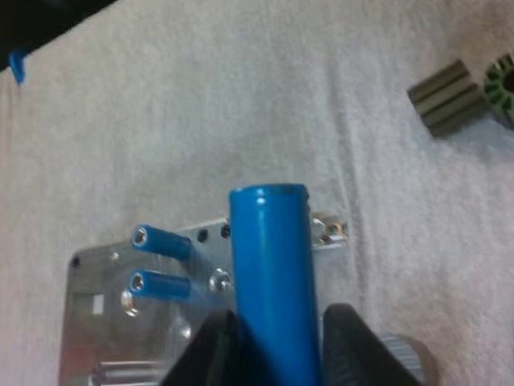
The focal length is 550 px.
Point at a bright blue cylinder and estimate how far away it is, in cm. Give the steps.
Position in the image: (269, 287)
Opposite edges: (234, 289), (314, 283)
Span in pixels = √((314 - 234)² + (289 - 283)²) = 80 px
True span ≈ 1.5 cm
Distance = focal length · true span / span in pixels = 550 · 1.5 / 80 = 10.3 cm
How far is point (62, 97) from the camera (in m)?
0.667
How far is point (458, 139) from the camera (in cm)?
38.6
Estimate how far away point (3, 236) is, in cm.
65.8
